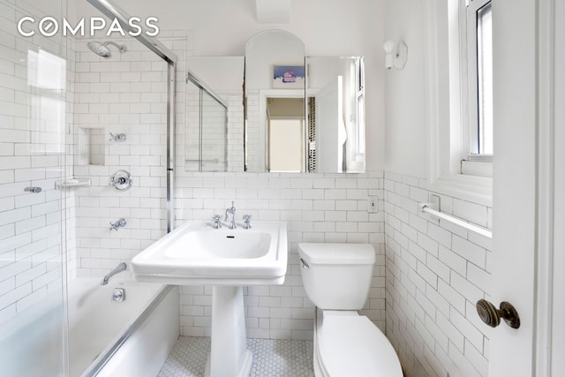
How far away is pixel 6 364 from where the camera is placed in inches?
42.8

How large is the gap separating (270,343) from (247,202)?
958mm

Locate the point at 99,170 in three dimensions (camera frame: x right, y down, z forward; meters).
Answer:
(-1.23, -0.12, 1.87)

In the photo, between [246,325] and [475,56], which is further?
[246,325]

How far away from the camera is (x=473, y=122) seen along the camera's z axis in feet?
3.47

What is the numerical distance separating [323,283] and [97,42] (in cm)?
202

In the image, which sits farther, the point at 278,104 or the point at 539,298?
the point at 278,104

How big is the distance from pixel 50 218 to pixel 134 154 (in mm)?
755

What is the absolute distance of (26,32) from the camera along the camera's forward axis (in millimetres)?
1113

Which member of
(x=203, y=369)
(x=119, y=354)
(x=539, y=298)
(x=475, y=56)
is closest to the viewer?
(x=539, y=298)

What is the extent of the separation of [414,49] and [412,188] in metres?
0.68

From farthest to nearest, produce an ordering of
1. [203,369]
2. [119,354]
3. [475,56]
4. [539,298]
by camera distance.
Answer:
[203,369], [119,354], [475,56], [539,298]

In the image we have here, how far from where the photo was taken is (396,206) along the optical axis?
163cm

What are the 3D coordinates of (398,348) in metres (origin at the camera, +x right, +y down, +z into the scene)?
(0.68, 0.94, 1.63)

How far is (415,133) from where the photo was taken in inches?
53.6

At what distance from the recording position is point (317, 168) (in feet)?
5.86

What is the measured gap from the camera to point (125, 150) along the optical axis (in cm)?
186

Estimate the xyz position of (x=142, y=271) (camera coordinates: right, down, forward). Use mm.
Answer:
(-579, 344, 1153)

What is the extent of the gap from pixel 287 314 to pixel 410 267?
88cm

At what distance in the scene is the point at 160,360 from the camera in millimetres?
1636

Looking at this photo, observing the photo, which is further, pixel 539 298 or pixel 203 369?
pixel 203 369

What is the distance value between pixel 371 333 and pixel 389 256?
56 cm

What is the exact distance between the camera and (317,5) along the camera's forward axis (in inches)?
70.7
